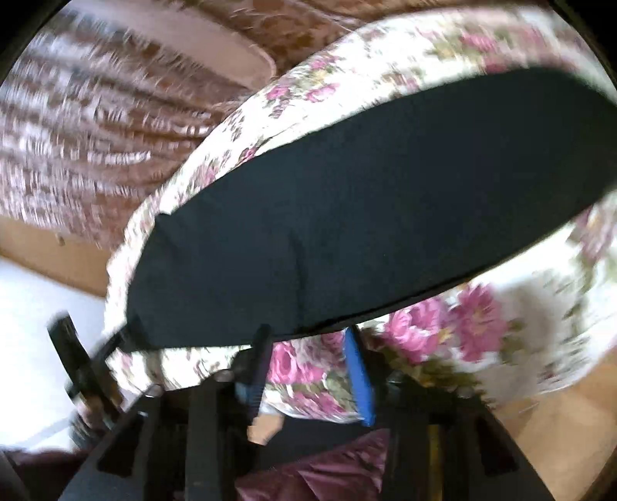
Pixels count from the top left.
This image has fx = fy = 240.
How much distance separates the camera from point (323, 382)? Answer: 13.5 centimetres
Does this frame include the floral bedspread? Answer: Yes
